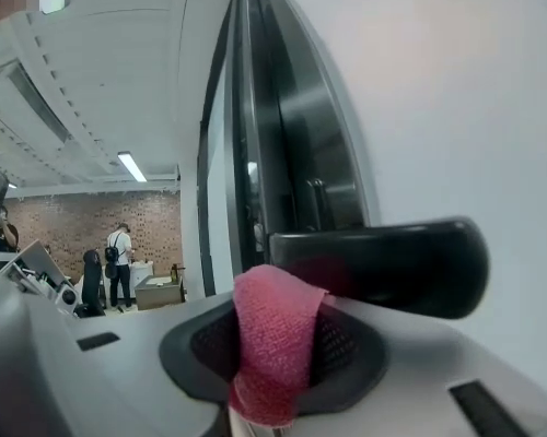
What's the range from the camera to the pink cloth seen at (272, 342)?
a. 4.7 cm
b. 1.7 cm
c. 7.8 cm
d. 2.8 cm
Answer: c
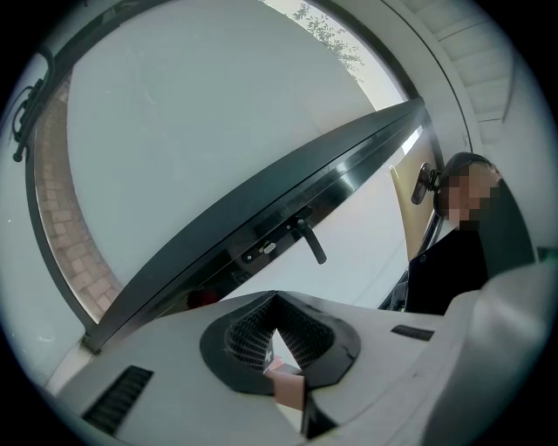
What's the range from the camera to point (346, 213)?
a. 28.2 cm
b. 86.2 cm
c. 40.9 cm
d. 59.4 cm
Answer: c
